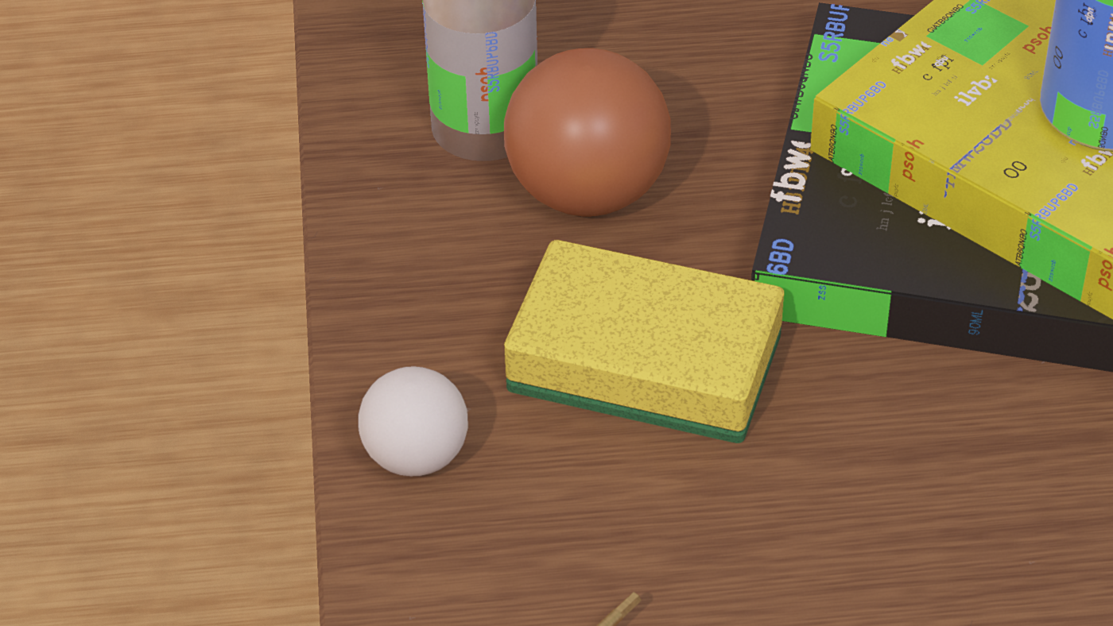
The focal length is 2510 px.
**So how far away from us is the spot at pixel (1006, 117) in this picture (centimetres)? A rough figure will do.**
97

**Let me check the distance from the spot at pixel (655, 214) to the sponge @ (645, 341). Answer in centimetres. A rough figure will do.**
10

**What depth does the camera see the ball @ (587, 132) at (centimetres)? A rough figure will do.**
96

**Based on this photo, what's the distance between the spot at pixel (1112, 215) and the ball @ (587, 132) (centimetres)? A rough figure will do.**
20

